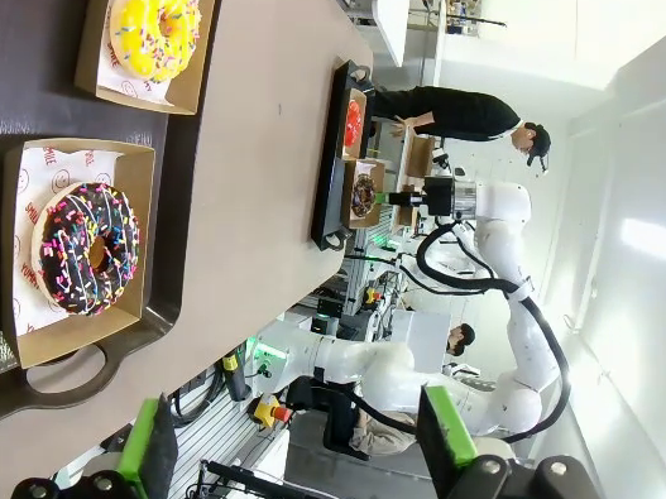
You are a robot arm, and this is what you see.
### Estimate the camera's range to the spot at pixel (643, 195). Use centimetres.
305.6 cm

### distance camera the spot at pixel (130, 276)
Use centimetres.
32.6 cm

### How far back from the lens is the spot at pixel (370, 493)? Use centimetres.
407.8 cm

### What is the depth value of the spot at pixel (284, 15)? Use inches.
23.6 in

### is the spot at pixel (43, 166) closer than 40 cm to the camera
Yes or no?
Yes

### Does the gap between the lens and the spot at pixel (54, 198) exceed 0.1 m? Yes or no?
Yes

